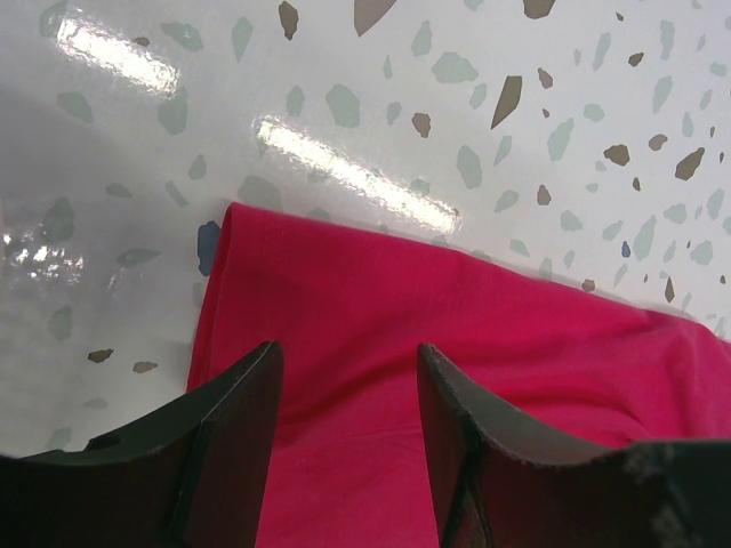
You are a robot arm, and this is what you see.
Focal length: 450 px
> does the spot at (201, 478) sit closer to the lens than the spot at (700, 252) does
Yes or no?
yes
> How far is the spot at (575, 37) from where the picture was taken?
approximately 21.0 centimetres
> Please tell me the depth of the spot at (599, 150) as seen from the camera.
approximately 23.3 centimetres
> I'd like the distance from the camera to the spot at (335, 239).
approximately 18.9 centimetres
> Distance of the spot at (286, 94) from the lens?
approximately 17.2 centimetres
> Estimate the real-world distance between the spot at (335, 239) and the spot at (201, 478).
approximately 12.6 centimetres
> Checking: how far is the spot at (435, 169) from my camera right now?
approximately 20.3 centimetres
